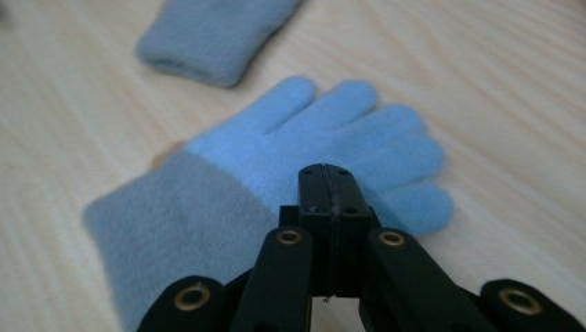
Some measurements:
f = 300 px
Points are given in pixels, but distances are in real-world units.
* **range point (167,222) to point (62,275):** 6 cm
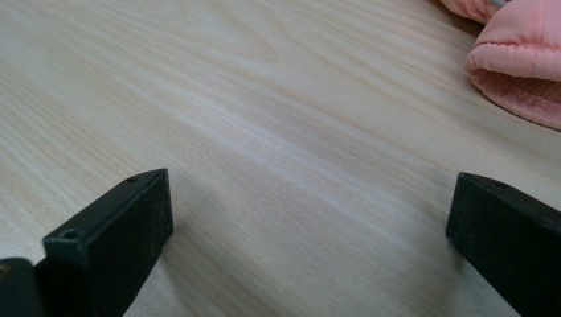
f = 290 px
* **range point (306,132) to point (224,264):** 6 cm
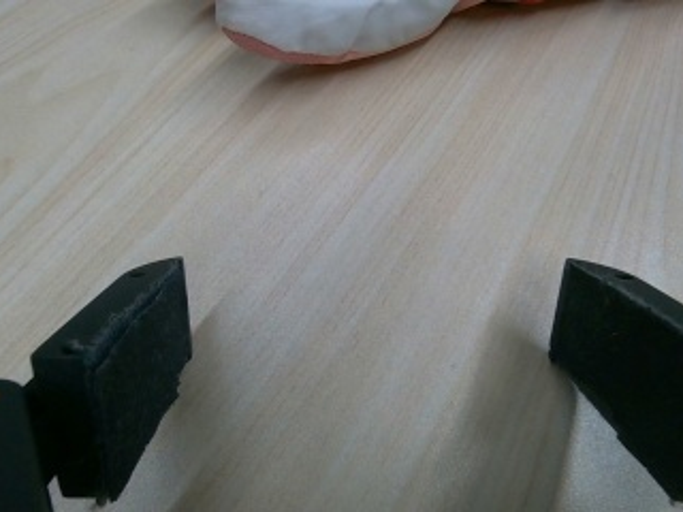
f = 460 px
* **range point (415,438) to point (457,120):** 9 cm
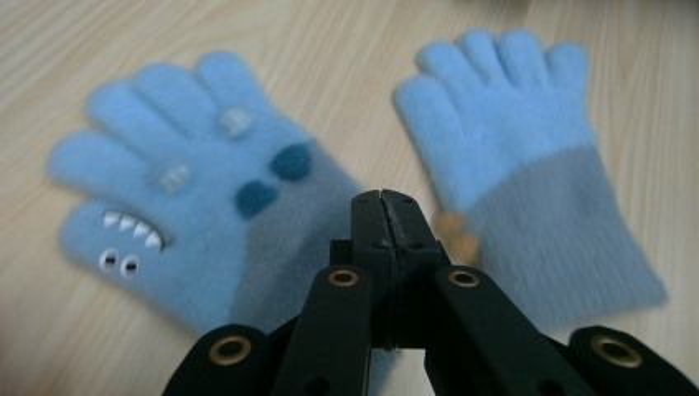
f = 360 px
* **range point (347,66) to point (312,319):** 12 cm
